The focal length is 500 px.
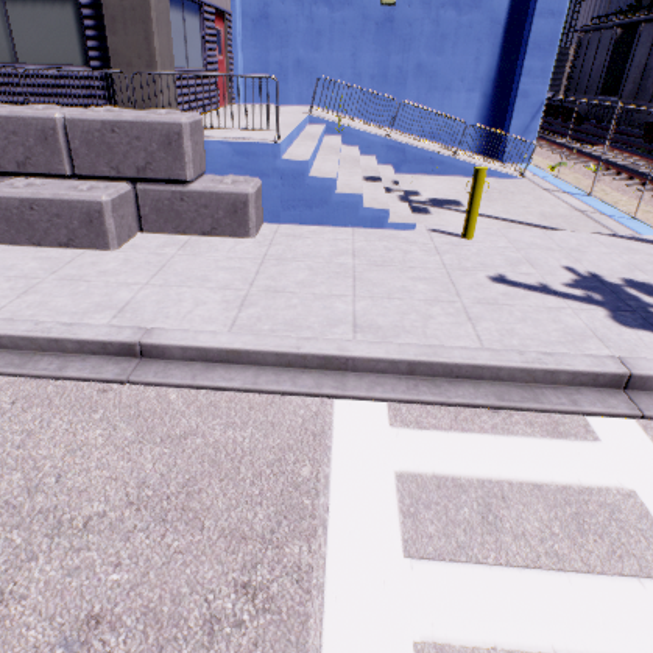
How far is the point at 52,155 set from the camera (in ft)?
26.5

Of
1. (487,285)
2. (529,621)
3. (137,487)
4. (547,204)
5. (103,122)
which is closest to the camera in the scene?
(529,621)

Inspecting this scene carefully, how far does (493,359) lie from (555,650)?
286 cm

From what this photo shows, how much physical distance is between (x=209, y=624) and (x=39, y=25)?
11.4 m

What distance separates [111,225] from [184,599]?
6166 mm

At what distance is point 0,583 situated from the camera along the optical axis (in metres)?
2.88

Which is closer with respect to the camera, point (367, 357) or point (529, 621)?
point (529, 621)

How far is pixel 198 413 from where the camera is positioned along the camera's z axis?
453 centimetres

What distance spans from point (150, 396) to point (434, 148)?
44.8 ft

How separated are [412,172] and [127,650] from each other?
14.6 metres

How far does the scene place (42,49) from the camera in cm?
1000

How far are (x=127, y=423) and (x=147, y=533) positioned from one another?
1325 mm

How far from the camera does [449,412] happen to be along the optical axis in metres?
4.77

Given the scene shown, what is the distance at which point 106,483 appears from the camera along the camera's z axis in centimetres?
368

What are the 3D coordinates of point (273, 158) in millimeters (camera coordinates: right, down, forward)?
(-952, -2923, 8962)

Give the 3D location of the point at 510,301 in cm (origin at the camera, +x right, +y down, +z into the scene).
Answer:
(237, -30, 661)

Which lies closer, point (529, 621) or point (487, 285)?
point (529, 621)

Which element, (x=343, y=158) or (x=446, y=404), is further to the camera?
(x=343, y=158)

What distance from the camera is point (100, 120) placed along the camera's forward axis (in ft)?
25.7

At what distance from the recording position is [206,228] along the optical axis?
8.52 metres

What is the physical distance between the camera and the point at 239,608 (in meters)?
2.84

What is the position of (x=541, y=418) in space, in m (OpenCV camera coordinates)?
(2.02, 0.89, 4.76)

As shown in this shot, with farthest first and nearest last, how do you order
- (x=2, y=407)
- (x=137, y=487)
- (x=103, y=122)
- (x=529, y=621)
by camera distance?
(x=103, y=122)
(x=2, y=407)
(x=137, y=487)
(x=529, y=621)
